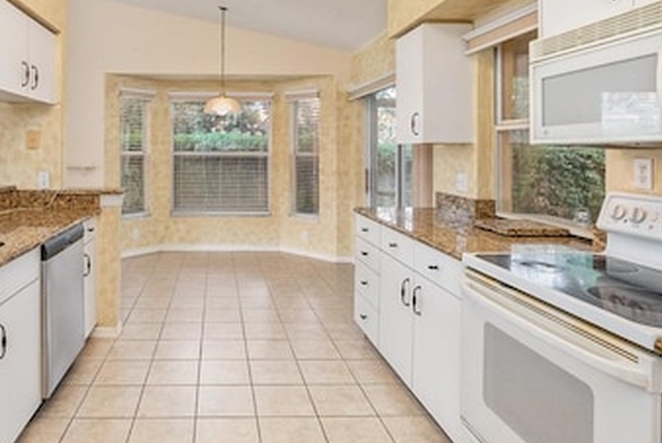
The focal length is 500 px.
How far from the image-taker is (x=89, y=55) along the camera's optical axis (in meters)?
4.90

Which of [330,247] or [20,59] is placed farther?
[330,247]

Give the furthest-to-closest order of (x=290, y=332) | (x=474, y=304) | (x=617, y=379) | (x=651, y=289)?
(x=290, y=332), (x=474, y=304), (x=651, y=289), (x=617, y=379)

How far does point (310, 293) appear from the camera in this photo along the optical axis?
4704 millimetres

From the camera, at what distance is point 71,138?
193 inches

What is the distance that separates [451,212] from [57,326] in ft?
8.00

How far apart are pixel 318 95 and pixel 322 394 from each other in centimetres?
397

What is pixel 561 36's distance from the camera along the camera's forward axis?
1.94m

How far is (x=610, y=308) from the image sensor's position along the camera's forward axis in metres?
1.51

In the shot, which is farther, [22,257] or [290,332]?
[290,332]

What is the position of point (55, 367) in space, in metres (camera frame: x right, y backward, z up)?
(-1.38, -2.33, -0.73)

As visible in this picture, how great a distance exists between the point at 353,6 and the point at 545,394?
333 centimetres

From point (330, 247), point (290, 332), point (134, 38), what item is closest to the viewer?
point (290, 332)

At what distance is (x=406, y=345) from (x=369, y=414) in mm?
385

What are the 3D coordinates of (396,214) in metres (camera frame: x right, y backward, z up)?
(0.37, -3.35, 0.07)

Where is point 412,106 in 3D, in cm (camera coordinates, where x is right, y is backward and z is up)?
(48, -331, 75)

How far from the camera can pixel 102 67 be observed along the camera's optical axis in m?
4.95

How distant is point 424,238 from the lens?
98.1 inches

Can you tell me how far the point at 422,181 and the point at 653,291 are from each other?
2.17 m

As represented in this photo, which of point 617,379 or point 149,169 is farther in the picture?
point 149,169

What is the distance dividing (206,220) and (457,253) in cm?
454

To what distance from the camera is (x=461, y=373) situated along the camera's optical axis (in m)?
2.20

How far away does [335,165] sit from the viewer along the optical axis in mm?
5909
